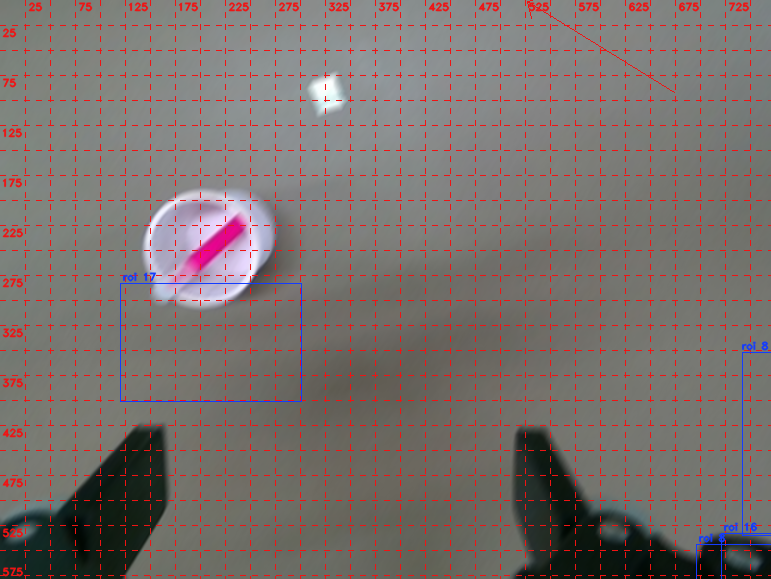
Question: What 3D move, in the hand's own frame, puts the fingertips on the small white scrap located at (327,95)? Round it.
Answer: To get to the small white scrap located at (327,95): 4 centimeters left, 14 centimeters up and 39 centimeters forward.

